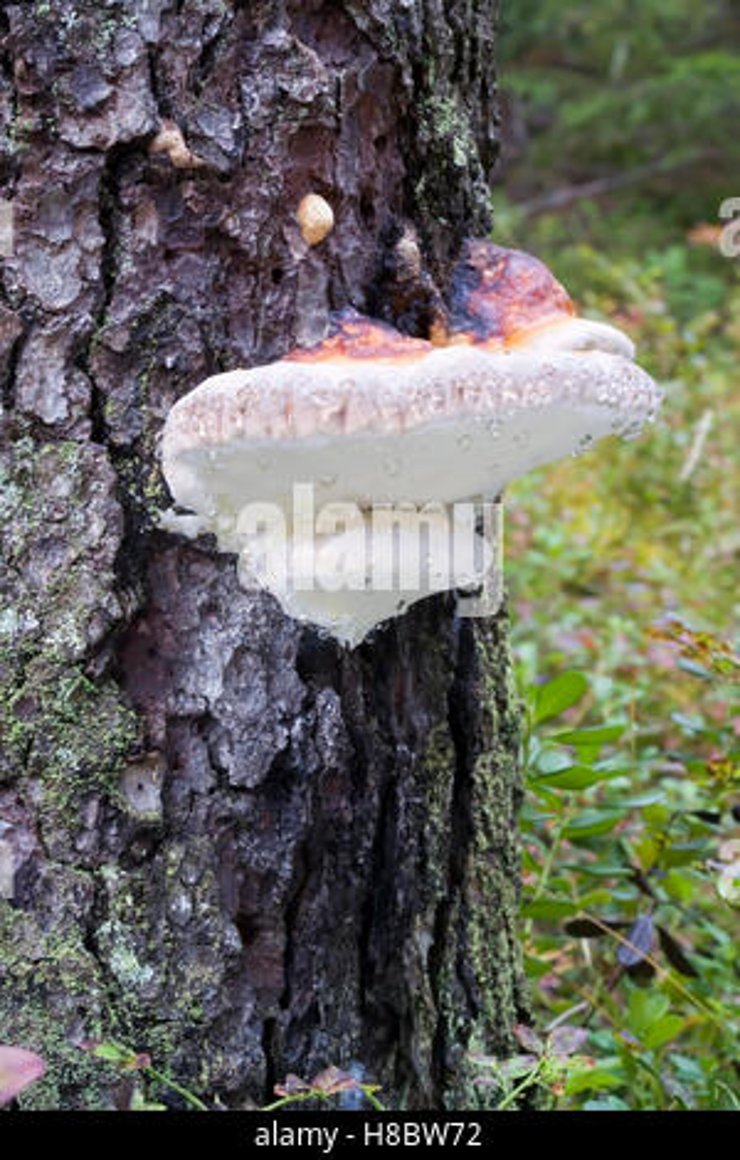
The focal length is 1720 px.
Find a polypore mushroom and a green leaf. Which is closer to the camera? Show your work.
Polypore mushroom: at (395, 440), depth: about 42.6 cm
Green leaf: at (575, 778), depth: about 62.8 cm
Compare the depths: 42.6 < 62.8
Closer to the camera: polypore mushroom
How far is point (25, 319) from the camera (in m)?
0.492
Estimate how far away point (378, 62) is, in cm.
51.1
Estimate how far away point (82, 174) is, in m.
0.489
